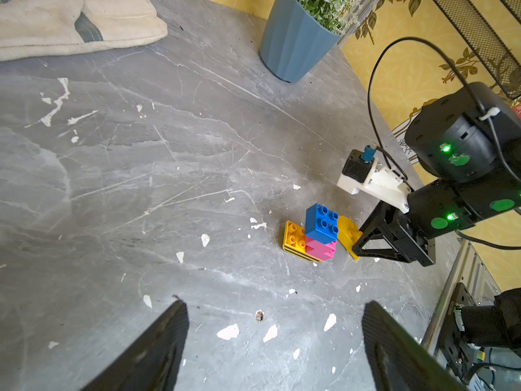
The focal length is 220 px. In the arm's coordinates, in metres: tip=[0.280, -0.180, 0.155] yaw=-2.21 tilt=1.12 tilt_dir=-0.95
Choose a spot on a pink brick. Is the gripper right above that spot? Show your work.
Pink brick: at (319, 250)
Where the gripper would land: (189, 326)
Error right in the image: about 0.132 m
Error up in the image: about 0.076 m
Image right, in the arm's axes = (cos(yaw), sin(yaw)) = (cos(-2.21), sin(-2.21)) = (-0.597, -0.803)
Image up, in the arm's axes = (-sin(yaw), cos(yaw)) = (0.803, -0.597)
Move = error right * image right + error up * image up = 0.132 * (-0.597, -0.803) + 0.076 * (0.803, -0.597) = (-0.018, -0.151) m
Goal = tip + move = (0.280, -0.180) + (-0.018, -0.151) = (0.262, -0.331) m
Distance to move = sqrt((-0.018)^2 + (-0.151)^2) = 0.152 m
Lined up (within 0.02 m)? 0.152 >= 0.02, so no
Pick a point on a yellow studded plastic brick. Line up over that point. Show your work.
Yellow studded plastic brick: at (295, 231)
Where the gripper would land: (189, 326)
Error right in the image: about 0.111 m
Error up in the image: about 0.101 m
Image right, in the arm's axes = (cos(yaw), sin(yaw)) = (cos(-2.21), sin(-2.21)) = (-0.597, -0.803)
Image up, in the arm's axes = (-sin(yaw), cos(yaw)) = (0.803, -0.597)
Move = error right * image right + error up * image up = 0.111 * (-0.597, -0.803) + 0.101 * (0.803, -0.597) = (0.015, -0.149) m
Goal = tip + move = (0.280, -0.180) + (0.015, -0.149) = (0.295, -0.329) m
Distance to move = sqrt(0.015^2 + (-0.149)^2) = 0.150 m
Lined up to begin with (within 0.02 m)? 0.150 >= 0.02, so no
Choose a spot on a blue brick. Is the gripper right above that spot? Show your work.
Blue brick: at (321, 219)
Where the gripper would land: (189, 326)
Error right in the image: about 0.102 m
Error up in the image: about 0.092 m
Image right, in the arm's axes = (cos(yaw), sin(yaw)) = (cos(-2.21), sin(-2.21)) = (-0.597, -0.803)
Image up, in the arm's axes = (-sin(yaw), cos(yaw)) = (0.803, -0.597)
Move = error right * image right + error up * image up = 0.102 * (-0.597, -0.803) + 0.092 * (0.803, -0.597) = (0.013, -0.137) m
Goal = tip + move = (0.280, -0.180) + (0.013, -0.137) = (0.293, -0.317) m
Distance to move = sqrt(0.013^2 + (-0.137)^2) = 0.138 m
Lined up (within 0.02 m)? 0.138 >= 0.02, so no
